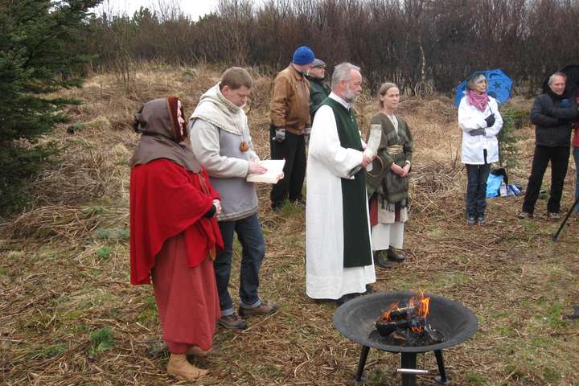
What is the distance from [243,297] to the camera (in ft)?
14.5

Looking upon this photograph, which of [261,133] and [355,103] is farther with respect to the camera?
[355,103]

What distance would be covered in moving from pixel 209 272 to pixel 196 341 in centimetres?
43

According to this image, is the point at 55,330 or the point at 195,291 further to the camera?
the point at 55,330

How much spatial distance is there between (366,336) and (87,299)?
269 cm

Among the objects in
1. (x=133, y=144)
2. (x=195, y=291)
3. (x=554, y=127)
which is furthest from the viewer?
(x=133, y=144)

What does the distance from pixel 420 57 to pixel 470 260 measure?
438 inches

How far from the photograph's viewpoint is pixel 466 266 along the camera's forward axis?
552cm

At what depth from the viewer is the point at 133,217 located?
3223mm

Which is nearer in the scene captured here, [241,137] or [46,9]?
[241,137]

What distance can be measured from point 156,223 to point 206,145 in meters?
0.72

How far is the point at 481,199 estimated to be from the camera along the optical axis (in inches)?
265

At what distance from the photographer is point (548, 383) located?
3.44m

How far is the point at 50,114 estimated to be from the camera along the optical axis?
6848mm

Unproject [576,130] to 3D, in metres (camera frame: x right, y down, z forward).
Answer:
(3.45, -0.75, 6.55)

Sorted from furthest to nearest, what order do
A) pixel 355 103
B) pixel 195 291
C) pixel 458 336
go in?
pixel 355 103 → pixel 195 291 → pixel 458 336

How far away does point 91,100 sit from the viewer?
494 inches

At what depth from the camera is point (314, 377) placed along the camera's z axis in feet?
11.8

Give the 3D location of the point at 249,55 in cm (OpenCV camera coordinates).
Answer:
(-118, -405, 1608)

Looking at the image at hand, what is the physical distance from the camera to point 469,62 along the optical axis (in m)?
15.5

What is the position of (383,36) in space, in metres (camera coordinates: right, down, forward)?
(2.72, -4.50, 15.66)

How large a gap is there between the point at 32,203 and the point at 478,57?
12745 mm

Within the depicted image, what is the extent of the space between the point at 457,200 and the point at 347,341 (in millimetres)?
4177
